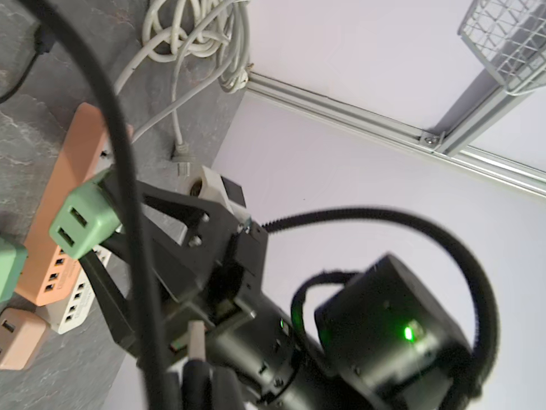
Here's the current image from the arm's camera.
- Say the depth of the green charger adapter at [83, 222]. Give it in centimetres.
- 18.5 centimeters
- Depth reading at the surface at [484, 102]? Give it in centimetres.
- 63.6 centimeters
- I'm trying to tell which is farther from the camera, the surface at [217, 9] or the surface at [497, 226].
- the surface at [497, 226]
- how far away is the surface at [436, 44] from the camera in this shot
Give it in centimetres.
- 59.6 centimeters
- Camera distance of the surface at [220, 308]? Give it in centimetres.
- 18.7 centimeters
- Camera-to-surface at [459, 227] range? Give it in centimetres.
- 80.9 centimeters
- what depth is the surface at [427, 165] at
Give it in centimetres.
- 82.7 centimeters
